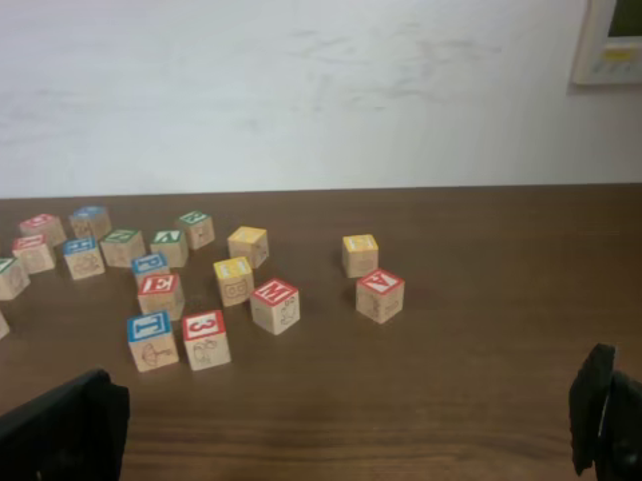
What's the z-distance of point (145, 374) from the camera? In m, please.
Roughly 0.330 m.

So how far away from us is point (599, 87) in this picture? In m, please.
Roughly 0.561 m.

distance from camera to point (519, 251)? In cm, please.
Roughly 46.6 cm.

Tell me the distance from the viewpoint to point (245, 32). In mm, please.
Roughly 525 mm.

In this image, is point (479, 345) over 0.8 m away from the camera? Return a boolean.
False

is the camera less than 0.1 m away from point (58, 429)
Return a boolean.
True

